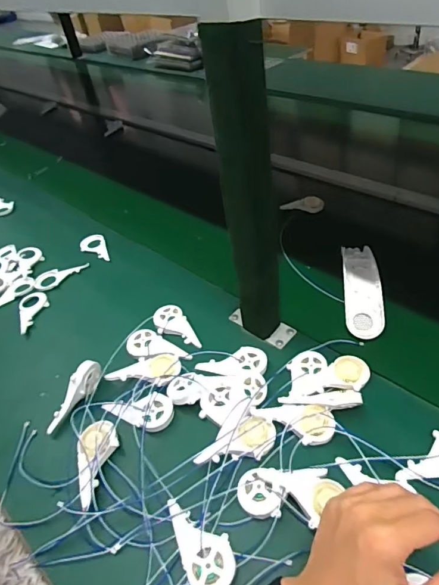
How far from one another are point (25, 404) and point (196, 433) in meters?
0.25

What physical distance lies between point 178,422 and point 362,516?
0.928 feet

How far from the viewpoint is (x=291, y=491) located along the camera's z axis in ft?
1.41

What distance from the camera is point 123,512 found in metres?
0.47

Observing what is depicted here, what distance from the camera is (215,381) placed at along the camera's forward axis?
533 millimetres

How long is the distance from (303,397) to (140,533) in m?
0.22

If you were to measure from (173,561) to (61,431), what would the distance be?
0.21 meters

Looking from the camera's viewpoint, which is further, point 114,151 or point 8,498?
point 114,151

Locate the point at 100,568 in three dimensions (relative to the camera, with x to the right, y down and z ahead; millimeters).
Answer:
(-112, 260, 426)

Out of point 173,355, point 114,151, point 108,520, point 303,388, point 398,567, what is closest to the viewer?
point 398,567

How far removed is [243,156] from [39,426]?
16.48 inches

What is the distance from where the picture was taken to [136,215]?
37.04 inches

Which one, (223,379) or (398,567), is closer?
(398,567)

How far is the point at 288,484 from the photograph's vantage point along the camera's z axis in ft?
1.42

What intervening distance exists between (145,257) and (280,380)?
1.270 feet

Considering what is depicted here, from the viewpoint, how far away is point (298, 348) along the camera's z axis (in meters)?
0.57

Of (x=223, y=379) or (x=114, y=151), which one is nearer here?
(x=223, y=379)

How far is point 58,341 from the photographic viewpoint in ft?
2.21

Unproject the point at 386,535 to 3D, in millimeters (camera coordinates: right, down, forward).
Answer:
(110, 158, 279)

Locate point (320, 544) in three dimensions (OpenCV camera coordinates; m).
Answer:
(0.076, 0.186, 0.320)

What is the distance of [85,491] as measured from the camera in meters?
0.46

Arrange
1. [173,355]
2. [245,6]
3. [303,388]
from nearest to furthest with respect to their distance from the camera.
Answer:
[245,6]
[303,388]
[173,355]

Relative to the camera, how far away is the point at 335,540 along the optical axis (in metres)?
0.31
